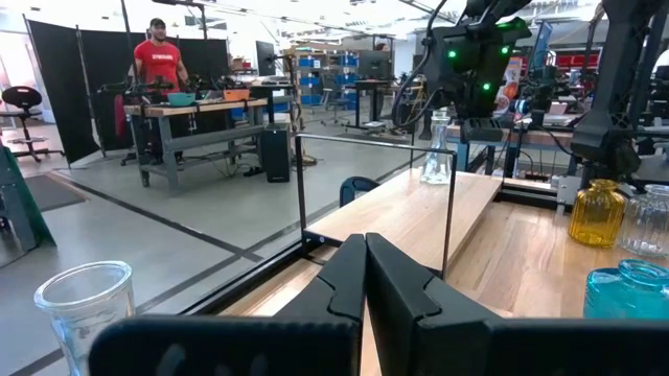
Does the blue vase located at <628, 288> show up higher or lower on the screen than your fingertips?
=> lower
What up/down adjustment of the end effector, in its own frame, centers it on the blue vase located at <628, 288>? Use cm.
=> down by 11.8 centimetres
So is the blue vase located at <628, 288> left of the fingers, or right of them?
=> right
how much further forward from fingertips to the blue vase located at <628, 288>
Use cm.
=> about 14.2 centimetres
